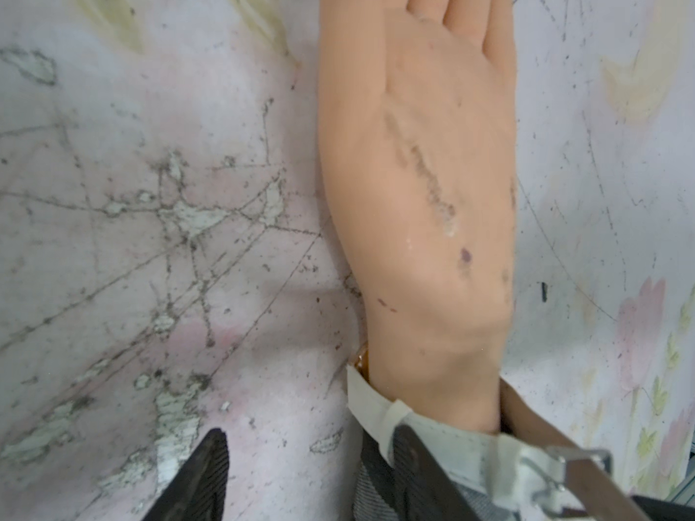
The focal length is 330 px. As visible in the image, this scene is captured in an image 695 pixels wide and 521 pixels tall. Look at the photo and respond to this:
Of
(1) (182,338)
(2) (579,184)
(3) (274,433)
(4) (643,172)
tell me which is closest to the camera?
(1) (182,338)

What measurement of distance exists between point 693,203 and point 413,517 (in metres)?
0.43

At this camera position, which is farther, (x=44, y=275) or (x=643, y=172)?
(x=643, y=172)

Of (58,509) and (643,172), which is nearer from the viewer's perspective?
(58,509)

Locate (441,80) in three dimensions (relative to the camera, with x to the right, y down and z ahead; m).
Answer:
(0.026, -0.048, 0.098)

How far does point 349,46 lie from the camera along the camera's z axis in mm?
78

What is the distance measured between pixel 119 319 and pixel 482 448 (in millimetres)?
107

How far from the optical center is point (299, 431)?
0.13 meters

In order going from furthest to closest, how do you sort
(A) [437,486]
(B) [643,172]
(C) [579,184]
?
(B) [643,172] → (C) [579,184] → (A) [437,486]

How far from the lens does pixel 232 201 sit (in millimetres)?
100

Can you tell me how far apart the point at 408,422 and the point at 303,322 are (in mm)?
47

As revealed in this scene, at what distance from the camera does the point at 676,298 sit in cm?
36.8

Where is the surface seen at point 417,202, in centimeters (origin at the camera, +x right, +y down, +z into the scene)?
(1.7, -1.3, 8.4)

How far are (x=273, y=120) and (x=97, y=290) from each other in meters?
0.07

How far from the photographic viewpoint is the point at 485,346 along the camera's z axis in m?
0.11

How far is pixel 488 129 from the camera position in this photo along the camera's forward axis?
108mm

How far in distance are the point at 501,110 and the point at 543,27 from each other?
0.352 ft

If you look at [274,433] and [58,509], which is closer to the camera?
[58,509]

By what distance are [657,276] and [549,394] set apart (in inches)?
7.12

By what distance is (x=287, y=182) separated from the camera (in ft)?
0.36

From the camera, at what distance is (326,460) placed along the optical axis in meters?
0.14

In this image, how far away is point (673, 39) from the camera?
0.28 metres

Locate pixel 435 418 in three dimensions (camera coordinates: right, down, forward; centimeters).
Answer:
(2.6, 4.5, 10.4)
